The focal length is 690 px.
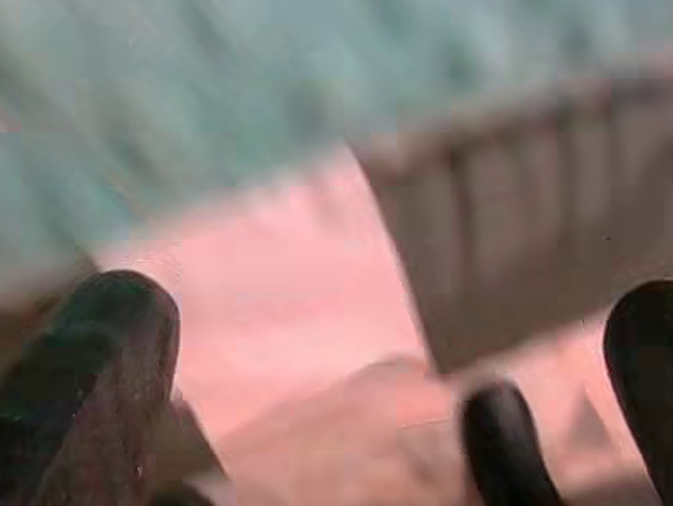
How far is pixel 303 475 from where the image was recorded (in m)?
0.65

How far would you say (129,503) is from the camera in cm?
8.4

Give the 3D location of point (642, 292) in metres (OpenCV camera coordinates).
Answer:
(0.044, 0.006, 0.096)

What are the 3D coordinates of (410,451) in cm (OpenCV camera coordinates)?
(7.3, 19.6, 66.1)

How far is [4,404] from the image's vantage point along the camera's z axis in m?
0.07

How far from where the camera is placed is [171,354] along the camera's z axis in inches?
4.05

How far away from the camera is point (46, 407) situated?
0.217 ft

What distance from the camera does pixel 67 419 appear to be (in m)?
0.07

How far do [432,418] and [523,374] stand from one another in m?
0.10

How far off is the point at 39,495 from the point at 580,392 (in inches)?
27.56

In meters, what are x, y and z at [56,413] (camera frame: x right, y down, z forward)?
(-0.027, 0.016, 0.066)

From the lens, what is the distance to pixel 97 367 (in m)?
0.07

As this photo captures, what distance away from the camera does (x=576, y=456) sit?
67.9 cm

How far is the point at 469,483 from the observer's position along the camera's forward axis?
0.67 m
